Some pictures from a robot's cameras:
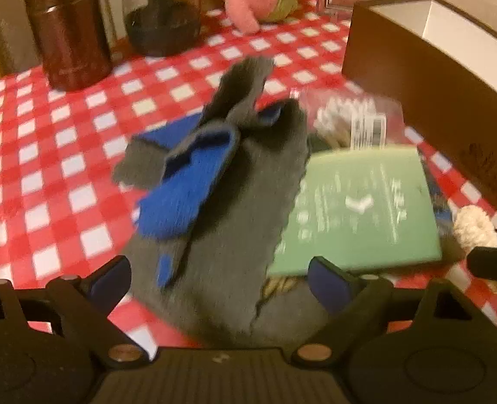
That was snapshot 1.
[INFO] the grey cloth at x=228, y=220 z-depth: 23.8 cm
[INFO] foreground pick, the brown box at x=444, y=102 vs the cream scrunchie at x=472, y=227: the cream scrunchie
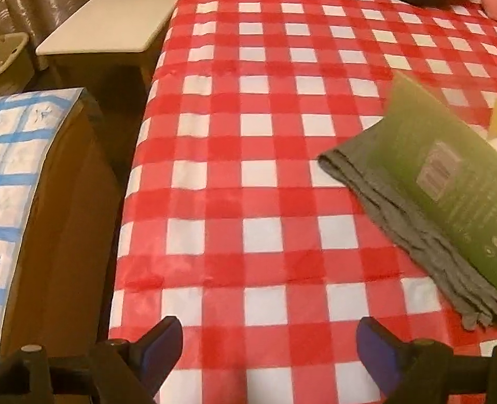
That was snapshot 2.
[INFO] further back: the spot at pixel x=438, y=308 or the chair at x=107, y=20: the chair at x=107, y=20
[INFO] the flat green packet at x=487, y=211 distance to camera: 21.2 cm
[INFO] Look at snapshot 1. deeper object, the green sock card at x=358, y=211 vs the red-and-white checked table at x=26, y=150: the red-and-white checked table
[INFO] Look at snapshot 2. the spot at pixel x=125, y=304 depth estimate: 24.4 cm
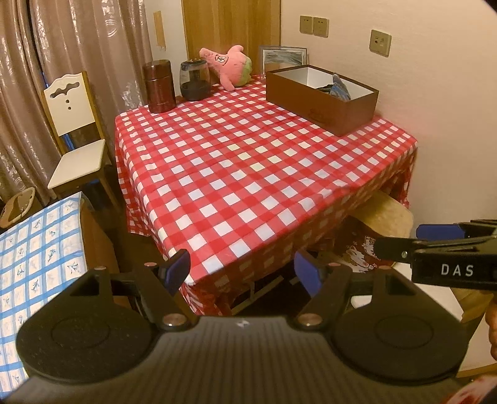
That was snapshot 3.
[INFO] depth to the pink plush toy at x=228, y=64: 84.4 cm
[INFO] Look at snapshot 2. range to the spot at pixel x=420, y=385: 7.0 cm
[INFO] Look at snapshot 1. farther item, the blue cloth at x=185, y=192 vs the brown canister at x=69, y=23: the brown canister
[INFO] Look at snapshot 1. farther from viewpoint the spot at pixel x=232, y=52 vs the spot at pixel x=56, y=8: the spot at pixel x=232, y=52
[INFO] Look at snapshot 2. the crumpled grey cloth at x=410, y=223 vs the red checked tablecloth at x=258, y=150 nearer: the crumpled grey cloth
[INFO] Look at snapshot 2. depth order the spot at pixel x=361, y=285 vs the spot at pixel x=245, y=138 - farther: the spot at pixel x=245, y=138
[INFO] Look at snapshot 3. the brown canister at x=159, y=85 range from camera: 73.2 cm
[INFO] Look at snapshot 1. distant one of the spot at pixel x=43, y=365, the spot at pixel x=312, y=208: the spot at pixel x=312, y=208
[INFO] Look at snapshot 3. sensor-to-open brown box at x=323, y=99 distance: 60.9 cm
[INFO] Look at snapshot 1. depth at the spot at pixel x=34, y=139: 34.5 cm
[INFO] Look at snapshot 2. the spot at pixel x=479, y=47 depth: 42.3 cm
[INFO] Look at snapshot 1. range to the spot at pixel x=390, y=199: 22.4 cm
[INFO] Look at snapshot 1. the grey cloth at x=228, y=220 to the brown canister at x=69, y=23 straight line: 34.6 cm
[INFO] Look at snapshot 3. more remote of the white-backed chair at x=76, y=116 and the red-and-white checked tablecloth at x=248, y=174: the white-backed chair
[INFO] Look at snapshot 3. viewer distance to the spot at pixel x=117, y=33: 111.1 cm
